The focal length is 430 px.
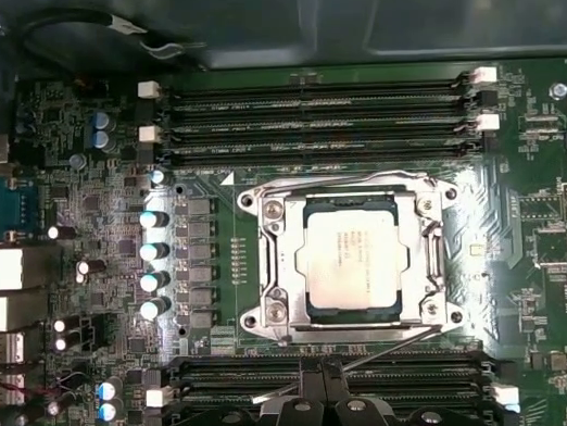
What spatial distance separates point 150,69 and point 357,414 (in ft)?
0.566

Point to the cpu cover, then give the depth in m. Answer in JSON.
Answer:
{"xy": [276, 265], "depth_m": 0.195}

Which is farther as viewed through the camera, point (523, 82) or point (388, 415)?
point (523, 82)

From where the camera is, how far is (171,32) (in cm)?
17.5

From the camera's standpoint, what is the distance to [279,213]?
0.637ft

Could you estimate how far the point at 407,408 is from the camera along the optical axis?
189 mm

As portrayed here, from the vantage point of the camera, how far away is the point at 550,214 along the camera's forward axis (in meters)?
0.192

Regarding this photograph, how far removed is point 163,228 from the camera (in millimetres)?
204

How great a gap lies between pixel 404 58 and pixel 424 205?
0.069m

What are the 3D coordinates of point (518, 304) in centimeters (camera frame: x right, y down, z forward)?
(10.7, 4.2, 19.2)

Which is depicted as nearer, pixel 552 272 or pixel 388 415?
pixel 388 415

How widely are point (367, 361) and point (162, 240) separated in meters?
0.110

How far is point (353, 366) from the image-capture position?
191mm

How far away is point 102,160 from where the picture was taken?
0.681 feet

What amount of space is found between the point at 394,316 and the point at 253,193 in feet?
0.277

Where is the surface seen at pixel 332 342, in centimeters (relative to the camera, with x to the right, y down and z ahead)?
(2.3, 5.9, 19.6)

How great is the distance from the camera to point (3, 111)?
201 millimetres

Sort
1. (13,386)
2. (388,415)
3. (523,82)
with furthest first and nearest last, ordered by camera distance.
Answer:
(523,82)
(13,386)
(388,415)
